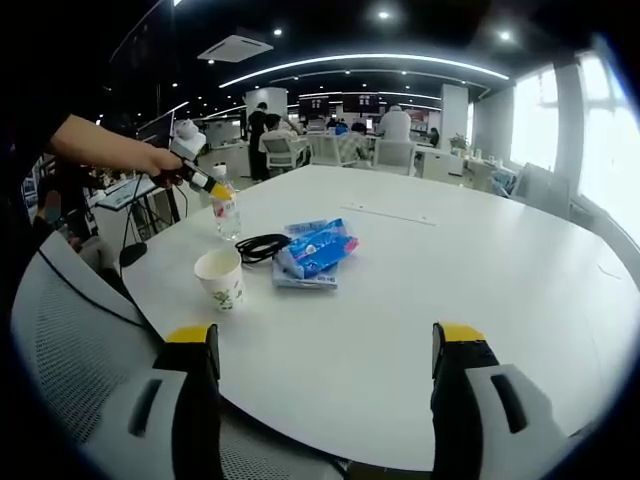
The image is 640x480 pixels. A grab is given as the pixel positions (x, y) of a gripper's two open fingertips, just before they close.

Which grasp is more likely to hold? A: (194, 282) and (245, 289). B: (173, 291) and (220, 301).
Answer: A

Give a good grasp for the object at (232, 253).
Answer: [[195, 288], [249, 268]]

